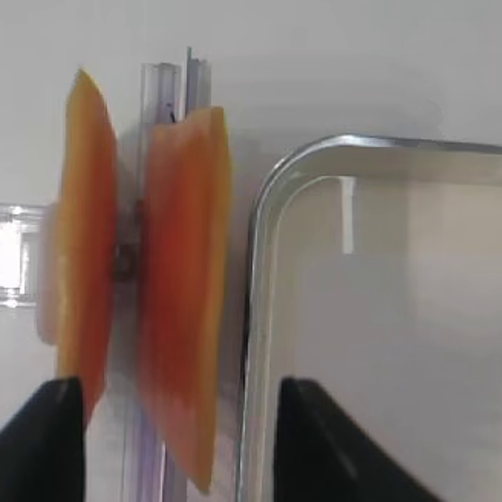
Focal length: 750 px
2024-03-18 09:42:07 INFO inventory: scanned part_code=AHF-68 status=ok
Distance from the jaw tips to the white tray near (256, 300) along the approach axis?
Approximately 12.2 cm.

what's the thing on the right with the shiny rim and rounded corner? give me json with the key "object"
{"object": "tray"}

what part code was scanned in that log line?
the part code scanned was AHF-68.

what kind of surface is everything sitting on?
a plain, pale surface

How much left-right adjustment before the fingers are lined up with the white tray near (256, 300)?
Right: 2.7 cm.

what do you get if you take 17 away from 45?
45 minus 17 is 28.

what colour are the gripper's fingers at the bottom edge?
black

